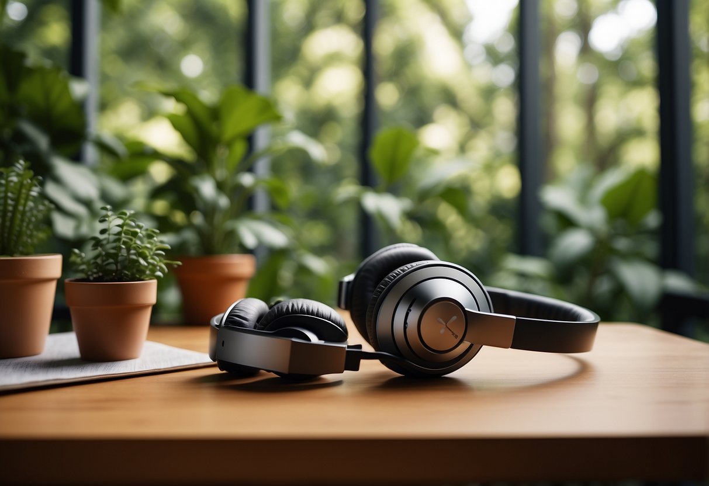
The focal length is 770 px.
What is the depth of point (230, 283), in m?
0.784
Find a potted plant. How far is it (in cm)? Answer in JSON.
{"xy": [218, 195], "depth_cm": 81.8}
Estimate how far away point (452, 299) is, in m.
0.471
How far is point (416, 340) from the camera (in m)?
0.475
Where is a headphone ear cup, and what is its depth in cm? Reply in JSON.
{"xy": [377, 275], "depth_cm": 55.4}
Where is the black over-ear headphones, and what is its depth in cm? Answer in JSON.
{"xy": [396, 323], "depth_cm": 47.8}
